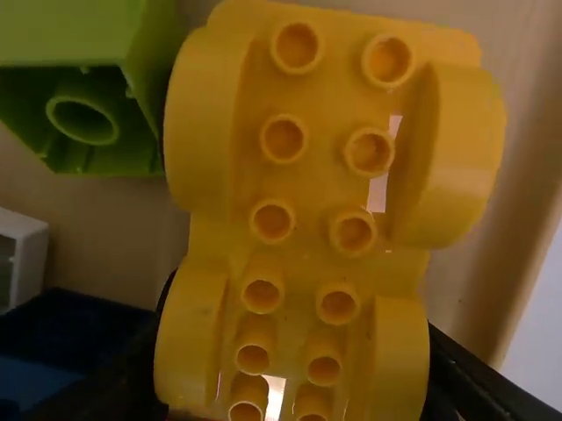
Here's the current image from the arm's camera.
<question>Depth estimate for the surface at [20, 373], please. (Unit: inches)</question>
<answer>around 2.9 inches</answer>
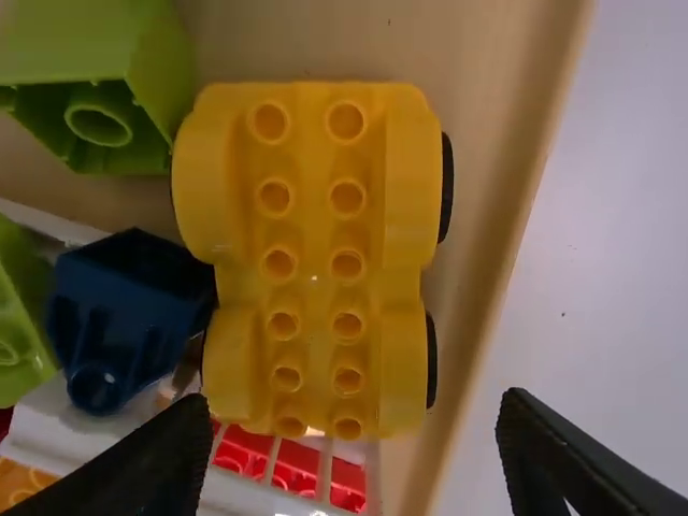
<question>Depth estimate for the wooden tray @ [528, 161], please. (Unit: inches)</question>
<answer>around 4.3 inches</answer>
